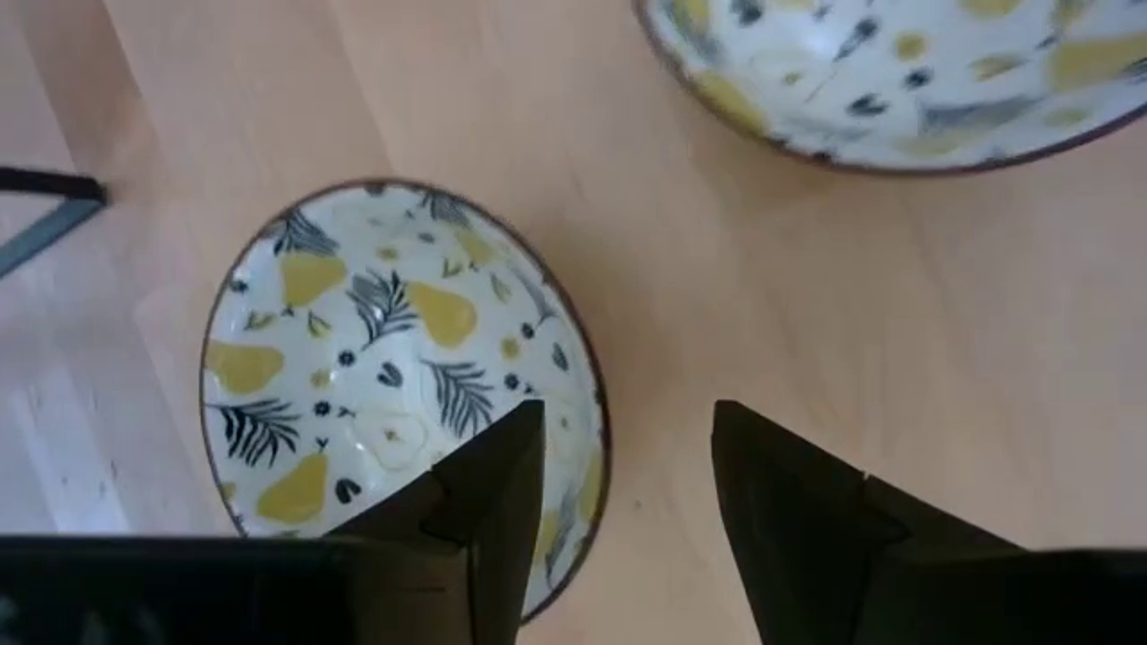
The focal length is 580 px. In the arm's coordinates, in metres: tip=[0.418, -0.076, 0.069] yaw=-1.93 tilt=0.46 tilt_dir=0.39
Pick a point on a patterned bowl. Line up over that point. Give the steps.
Patterned bowl: pixel (391, 330)
Going straight down, the gripper lands at: (690, 384)
Offset right in the picture ≈ -0.095 m
Offset up in the picture ≈ 0.017 m
Picture right, in the arm's axes = (cos(yaw), sin(yaw)) = (cos(-1.93), sin(-1.93)) = (-0.352, -0.936)
Picture up, in the arm's axes = (-sin(yaw), cos(yaw)) = (0.936, -0.352)
Move = offset right · picture right + offset up · picture up = -0.095 · (-0.352, -0.936) + 0.017 · (0.936, -0.352) = (0.049, 0.083) m
Goal = tip + move = (0.418, -0.076) + (0.049, 0.083) = (0.467, 0.007) m
Distance to move = √(0.049² + 0.083²) = 0.096 m
Lined up already (within 0.02 m)? 0.096 ≥ 0.02, so no
